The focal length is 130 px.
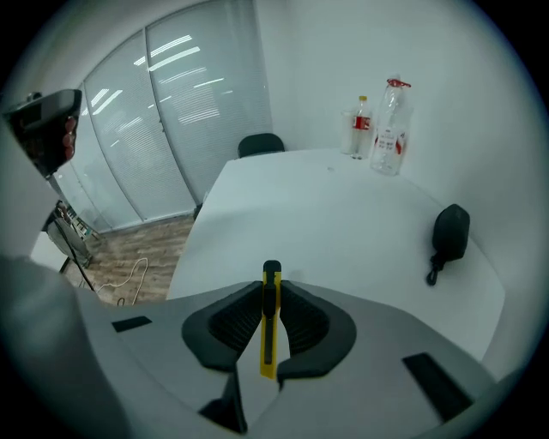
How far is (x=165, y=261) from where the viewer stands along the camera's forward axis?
1.045 m

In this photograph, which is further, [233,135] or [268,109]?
[233,135]

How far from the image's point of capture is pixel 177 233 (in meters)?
1.327

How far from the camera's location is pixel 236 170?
0.480 meters

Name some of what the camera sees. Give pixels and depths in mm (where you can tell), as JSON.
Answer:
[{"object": "yellow utility knife", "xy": [269, 319]}, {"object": "white table", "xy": [317, 214], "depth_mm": 250}]

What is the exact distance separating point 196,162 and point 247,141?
25.01 inches

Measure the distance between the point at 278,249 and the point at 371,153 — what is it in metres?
0.455

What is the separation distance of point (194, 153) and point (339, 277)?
162.8 centimetres

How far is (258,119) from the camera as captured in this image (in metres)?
1.110

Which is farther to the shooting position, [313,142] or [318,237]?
[313,142]

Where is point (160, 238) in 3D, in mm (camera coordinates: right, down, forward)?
(-1393, 264, 1293)

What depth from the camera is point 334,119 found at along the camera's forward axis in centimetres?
57.0

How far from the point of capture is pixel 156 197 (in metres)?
1.429

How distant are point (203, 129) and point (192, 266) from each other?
143.9 cm

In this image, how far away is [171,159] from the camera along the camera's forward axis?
118.8cm

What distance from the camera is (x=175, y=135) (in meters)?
1.045

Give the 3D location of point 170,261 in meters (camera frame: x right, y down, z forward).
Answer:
(-1.023, 0.433, 1.048)
